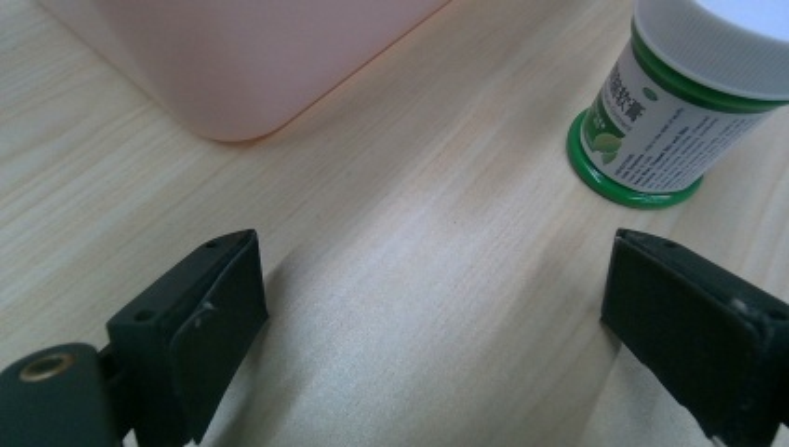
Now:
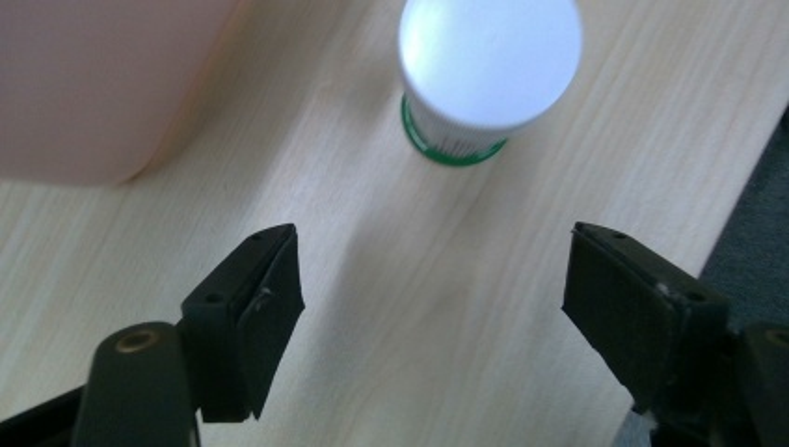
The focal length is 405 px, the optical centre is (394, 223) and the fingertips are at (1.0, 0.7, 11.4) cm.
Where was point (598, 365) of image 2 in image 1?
out of view
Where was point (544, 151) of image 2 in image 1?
[742, 211]
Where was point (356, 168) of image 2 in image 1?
[509, 186]
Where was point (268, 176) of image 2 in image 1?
[402, 174]
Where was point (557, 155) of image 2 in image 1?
[761, 219]
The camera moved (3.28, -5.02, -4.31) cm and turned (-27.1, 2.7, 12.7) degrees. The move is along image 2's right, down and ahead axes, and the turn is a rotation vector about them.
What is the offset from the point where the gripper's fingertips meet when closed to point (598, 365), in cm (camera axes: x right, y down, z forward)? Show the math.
In image 1: out of view, so can't triangulate
Estimated depth ≈ 14.3 cm
Right of the camera = (x - centre x) · depth / focal length = (598 - 394) · 14.3 / 405 = 7.2 cm
Down from the camera = (y - centre y) · depth / focal length = (365 - 223) · 14.3 / 405 = 5.0 cm
Offset = (right, down, depth) - fingertips = (7.2, 5.0, 14.3) - (1.0, 0.7, 11.4) = (6.2, 4.3, 2.9) cm
Between the fingers? no
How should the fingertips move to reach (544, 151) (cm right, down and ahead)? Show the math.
In image 1: (742, 211)
Lens distortion: small
Without the rotation = (742, 211) rotated by (27.1, -2.7, -12.7) degrees = (736, -86)
Shift in y = -86 - 151 = -237 px
Pixels from centre = -86 - 223 = -309 px
Depth = (focal length · move down - pixels from centre · move ahead) / shift = (405 · (-5.02) - (-309) · (-4.31)) / (-237) = (-2033.1 - 1331.79) / (-237) = -3364.89 / (-237) = 14.2 cm
Right of the camera = (x - centre x) · depth / focal length = (544 - 394) · 14.2 / 405 = 5.3 cm
Down from the camera = (y - centre y) · depth / focal length = (151 - 223) · 14.2 / 405 = -2.5 cm
Offset = (right, down, depth) - fingertips = (5.3, -2.5, 14.2) - (1.0, 0.7, 11.4) = (4.3, -3.2, 2.8) cm
Between the fingers? no
